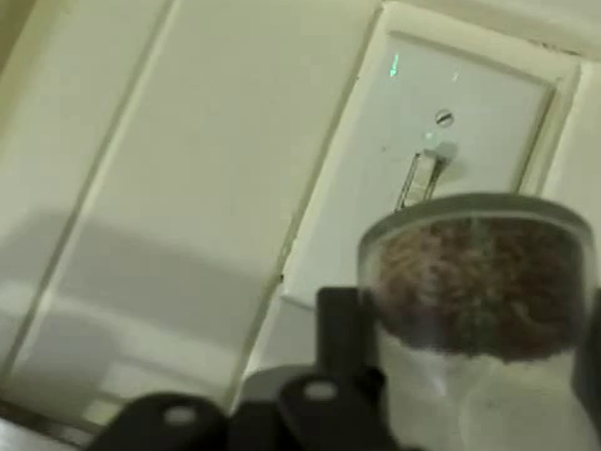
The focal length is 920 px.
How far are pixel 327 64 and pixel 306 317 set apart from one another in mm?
102

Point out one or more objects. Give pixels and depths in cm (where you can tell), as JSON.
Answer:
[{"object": "light-switch plate", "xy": [462, 114], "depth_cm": 35.2}, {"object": "glass jar", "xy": [490, 378]}]

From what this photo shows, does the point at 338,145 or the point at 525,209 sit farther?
the point at 338,145

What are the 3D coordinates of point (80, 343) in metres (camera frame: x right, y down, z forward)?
(-0.082, 0.045, 0.344)

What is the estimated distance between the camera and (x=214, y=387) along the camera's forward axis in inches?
13.27

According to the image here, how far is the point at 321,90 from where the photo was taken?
36.4 centimetres

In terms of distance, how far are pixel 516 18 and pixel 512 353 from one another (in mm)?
233

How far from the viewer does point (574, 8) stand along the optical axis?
1.146 ft

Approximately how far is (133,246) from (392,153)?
0.345 ft

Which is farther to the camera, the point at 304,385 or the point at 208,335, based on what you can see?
the point at 208,335

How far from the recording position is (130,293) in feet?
1.140

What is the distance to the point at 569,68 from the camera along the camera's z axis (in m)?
0.359

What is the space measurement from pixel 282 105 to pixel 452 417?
23.1cm

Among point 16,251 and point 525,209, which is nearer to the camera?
point 525,209

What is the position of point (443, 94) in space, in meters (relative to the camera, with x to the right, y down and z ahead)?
(0.055, -0.050, 0.355)

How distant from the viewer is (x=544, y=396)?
0.148 meters

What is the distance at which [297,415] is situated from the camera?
0.119m

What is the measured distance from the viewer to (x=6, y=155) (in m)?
0.364
